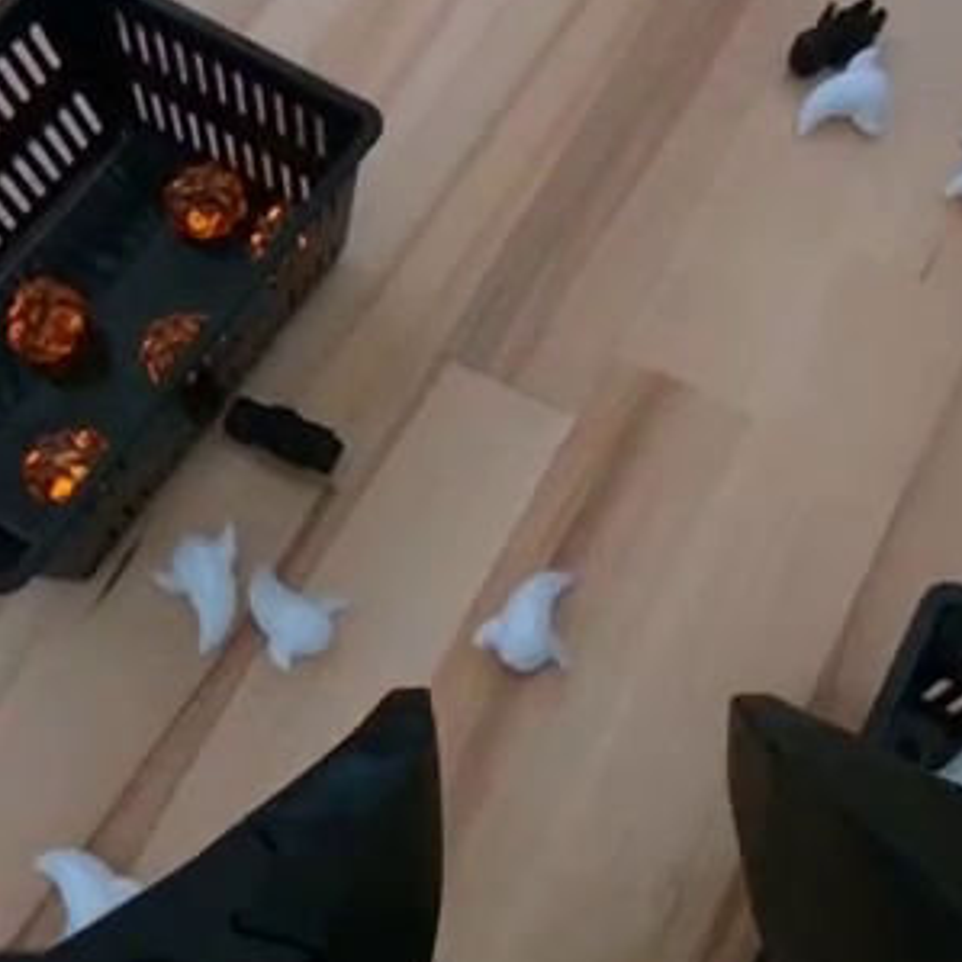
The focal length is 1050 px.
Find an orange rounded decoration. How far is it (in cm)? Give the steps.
Position in the image: (204, 194)
Edges: (175, 218), (244, 184)
Apparent size = sqrt((244 - 175)**2 + (218 - 184)**2) = 77 px
Real size ~ 2.3 cm
Distance = focal length * real size / apparent size = 1050 * 2.3 / 77 = 31.4 cm
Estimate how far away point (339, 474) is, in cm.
29.7
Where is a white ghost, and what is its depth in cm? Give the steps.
Position in the image: (519, 638)
Edges: (518, 671), (528, 581)
Apparent size = sqrt((528 - 518)**2 + (671 - 581)**2) = 91 px
Real size ~ 2.4 cm
Distance = focal length * real size / apparent size = 1050 * 2.4 / 91 = 27.7 cm
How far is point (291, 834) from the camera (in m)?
0.07
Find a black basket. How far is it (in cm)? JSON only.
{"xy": [98, 91], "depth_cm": 31.3}
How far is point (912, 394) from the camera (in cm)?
30.5
